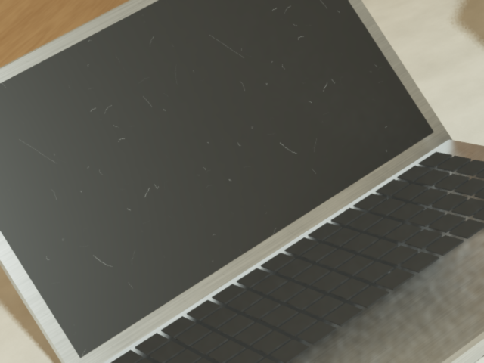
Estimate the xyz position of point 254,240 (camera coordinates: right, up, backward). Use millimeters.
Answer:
(8, -37, -812)

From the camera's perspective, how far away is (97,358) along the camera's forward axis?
2.504 feet

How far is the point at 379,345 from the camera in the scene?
0.670 m

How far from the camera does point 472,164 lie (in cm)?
82.2

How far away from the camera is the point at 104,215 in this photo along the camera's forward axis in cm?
78.6

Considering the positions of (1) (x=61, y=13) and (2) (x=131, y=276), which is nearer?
(2) (x=131, y=276)

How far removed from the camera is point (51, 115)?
2.597ft

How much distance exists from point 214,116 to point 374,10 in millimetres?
457

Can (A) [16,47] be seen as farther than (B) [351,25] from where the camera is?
Yes

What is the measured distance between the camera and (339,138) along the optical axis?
2.781 ft

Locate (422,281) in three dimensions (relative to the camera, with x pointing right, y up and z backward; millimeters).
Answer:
(99, -55, -713)

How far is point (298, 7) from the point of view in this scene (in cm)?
86.3

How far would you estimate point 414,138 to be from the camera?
86.5 cm

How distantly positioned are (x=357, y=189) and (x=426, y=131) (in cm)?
6.7

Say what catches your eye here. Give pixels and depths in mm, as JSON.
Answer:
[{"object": "laptop", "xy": [237, 191], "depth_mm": 816}]

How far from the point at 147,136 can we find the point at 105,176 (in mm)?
38

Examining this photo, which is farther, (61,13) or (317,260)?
(61,13)

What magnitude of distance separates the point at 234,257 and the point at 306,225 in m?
0.053
